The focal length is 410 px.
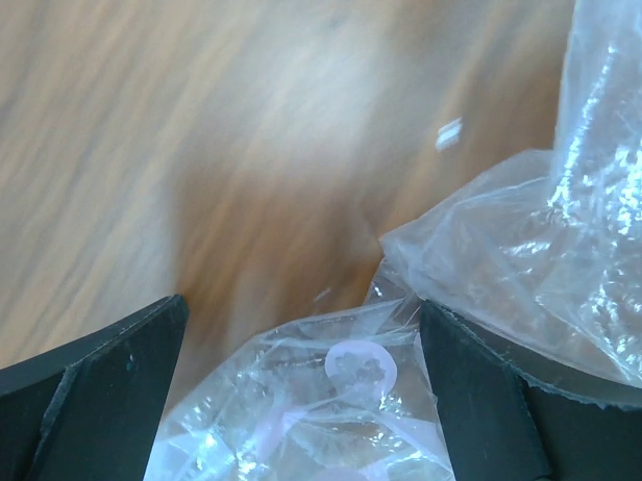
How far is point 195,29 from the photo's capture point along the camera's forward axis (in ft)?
0.437

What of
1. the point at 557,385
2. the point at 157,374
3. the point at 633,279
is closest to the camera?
the point at 557,385

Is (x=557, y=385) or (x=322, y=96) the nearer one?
(x=557, y=385)

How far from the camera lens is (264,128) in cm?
14.0

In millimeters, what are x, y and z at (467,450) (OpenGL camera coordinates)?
(37, -53, -102)

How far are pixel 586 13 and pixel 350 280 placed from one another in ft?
0.400

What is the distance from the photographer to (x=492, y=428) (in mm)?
88

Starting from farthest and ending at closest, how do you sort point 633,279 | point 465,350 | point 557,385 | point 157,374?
point 633,279 > point 157,374 > point 465,350 > point 557,385

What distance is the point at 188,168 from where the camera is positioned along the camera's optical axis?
142 mm

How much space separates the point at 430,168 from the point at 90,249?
4.96 inches

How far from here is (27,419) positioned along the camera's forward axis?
0.227 ft

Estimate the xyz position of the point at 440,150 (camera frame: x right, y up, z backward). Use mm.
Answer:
(42, 32, -143)

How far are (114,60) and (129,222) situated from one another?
0.178 ft

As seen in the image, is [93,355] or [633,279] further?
[633,279]

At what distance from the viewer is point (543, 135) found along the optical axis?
0.468 ft

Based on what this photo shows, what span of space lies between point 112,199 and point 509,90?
0.144m

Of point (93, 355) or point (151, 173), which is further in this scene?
point (151, 173)

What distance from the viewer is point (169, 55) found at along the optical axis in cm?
13.5

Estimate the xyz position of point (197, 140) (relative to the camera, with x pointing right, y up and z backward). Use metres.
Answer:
(-0.043, 0.035, -0.140)

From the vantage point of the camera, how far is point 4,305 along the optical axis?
0.150 meters

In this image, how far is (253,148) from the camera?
141 mm

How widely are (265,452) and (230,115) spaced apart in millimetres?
130

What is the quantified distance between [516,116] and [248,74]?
0.308ft
